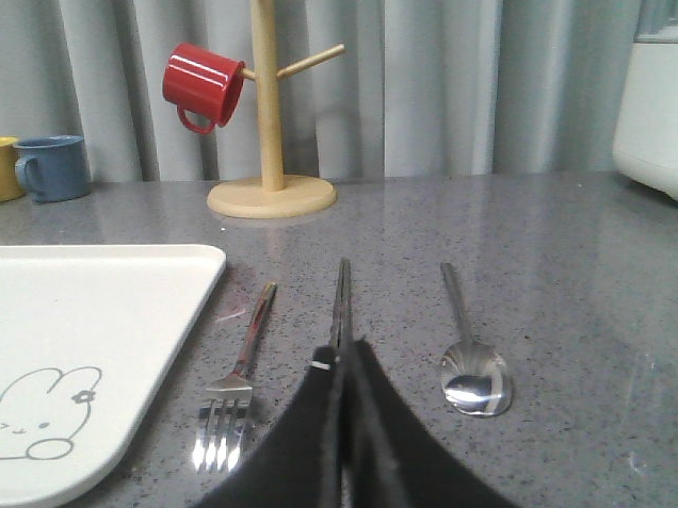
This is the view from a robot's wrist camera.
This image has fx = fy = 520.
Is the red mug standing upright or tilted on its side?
The red mug is tilted, hanging from a peg on the wooden stand.
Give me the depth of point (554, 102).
665 millimetres
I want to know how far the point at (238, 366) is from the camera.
294 millimetres
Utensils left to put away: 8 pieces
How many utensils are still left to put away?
8 pieces
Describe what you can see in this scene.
A dark speckled tabletop holds a white tray with a cartoon drawing on it, with a fork, a spoon and other cutlery laid out beside it. Behind them, a red mug hangs on a wooden stand, with a blue mug and a yellow one off to the left. A grey curtain or panel fills the background.
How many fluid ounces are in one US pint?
There are 16 US fluid ounces in one US pint.
